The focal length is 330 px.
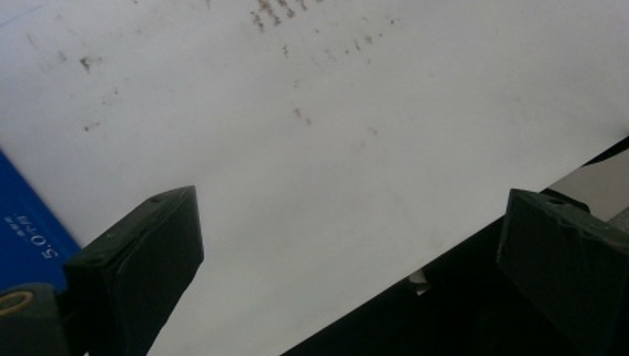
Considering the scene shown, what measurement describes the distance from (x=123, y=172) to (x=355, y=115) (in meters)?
0.172

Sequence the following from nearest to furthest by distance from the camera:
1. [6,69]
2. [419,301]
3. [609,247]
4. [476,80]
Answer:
[609,247] → [6,69] → [476,80] → [419,301]

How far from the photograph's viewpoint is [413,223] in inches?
10.89

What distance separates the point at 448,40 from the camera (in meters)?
0.259

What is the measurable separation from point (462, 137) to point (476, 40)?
0.077 metres

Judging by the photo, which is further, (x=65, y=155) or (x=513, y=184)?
(x=513, y=184)

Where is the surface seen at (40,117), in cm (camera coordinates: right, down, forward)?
(-18.1, -4.0, 22.0)

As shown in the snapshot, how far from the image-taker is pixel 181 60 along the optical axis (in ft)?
0.752

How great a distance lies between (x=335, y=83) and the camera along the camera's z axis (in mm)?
249

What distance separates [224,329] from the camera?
0.262 meters

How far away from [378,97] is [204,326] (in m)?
0.223

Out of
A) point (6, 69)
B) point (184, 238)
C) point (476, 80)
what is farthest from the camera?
point (476, 80)

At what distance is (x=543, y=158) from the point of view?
0.288 metres

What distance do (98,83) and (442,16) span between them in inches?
9.99

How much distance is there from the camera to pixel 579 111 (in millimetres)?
287

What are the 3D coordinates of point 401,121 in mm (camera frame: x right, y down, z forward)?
(69, -44, 262)

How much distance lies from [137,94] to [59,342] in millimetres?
209

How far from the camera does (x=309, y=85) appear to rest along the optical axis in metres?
0.246

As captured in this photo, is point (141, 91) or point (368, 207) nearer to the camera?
point (141, 91)

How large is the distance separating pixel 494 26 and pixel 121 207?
31.7 centimetres

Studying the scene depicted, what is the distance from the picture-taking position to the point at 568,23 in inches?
10.82

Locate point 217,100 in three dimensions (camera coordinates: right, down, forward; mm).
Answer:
(-69, -55, 237)

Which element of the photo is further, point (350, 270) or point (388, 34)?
point (350, 270)
